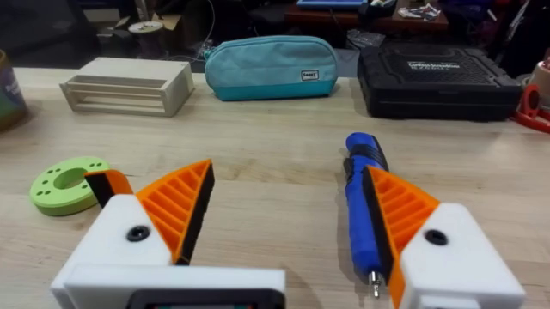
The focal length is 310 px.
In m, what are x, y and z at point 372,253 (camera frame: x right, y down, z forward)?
(0.084, 0.093, 0.281)

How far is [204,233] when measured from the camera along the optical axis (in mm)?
346

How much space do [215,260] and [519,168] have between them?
16.09 inches

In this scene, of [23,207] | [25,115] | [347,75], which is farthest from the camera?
[347,75]

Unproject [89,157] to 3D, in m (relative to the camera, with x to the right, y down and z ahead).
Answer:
(-0.252, 0.010, 0.419)

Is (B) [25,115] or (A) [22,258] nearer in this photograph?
(A) [22,258]

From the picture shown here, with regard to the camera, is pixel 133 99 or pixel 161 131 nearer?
pixel 161 131

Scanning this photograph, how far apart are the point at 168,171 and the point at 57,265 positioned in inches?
6.22

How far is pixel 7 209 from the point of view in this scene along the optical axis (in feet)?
1.233

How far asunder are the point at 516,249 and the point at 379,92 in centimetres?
27.1

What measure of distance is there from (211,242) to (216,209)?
47 millimetres

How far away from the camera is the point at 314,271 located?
31.0cm

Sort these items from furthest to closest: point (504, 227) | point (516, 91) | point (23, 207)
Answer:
point (516, 91)
point (23, 207)
point (504, 227)

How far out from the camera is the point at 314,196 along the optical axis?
1.268 ft

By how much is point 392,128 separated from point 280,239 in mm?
270

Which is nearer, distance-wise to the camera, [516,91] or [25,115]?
[516,91]

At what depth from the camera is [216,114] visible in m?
0.535

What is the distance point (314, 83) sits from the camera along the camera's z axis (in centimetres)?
56.2

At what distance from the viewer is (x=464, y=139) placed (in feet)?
1.547

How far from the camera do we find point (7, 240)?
34.1 cm

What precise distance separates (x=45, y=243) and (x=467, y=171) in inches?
20.22

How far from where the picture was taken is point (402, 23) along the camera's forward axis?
1.262 m

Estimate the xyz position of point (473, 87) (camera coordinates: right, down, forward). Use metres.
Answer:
(0.295, -0.095, 0.477)
